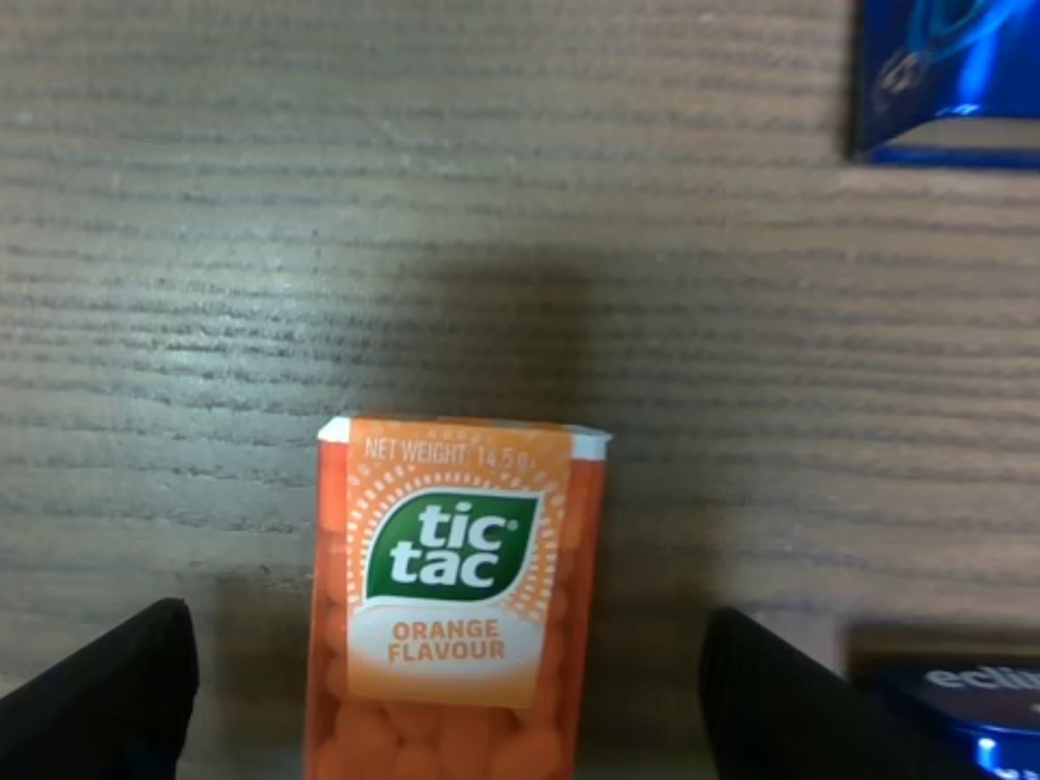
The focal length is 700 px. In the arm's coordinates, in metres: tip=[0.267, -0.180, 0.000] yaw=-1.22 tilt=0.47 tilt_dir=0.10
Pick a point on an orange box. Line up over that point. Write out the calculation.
Orange box: at (460, 629)
Where the gripper would land: (435, 651)
Gap right in the image ≈ 0.002 m
Gap up in the image ≈ 0.010 m
Image right, in the arm's axes = (cos(yaw), sin(yaw)) = (cos(-1.22), sin(-1.22)) = (0.344, -0.939)
Image up, in the arm's axes = (-sin(yaw), cos(yaw)) = (0.939, 0.344)
Move = gap right * image right + gap up * image up = 0.002 * (0.344, -0.939) + 0.010 * (0.939, 0.344) = (0.010, 0.002) m
Target = tip + move = (0.267, -0.180) + (0.010, 0.002) = (0.277, -0.178) m
Length of the move = sqrt(0.010^2 + 0.002^2) = 0.010 m
Lined up before the move (within 0.02 m)? 0.010 < 0.02, so yes
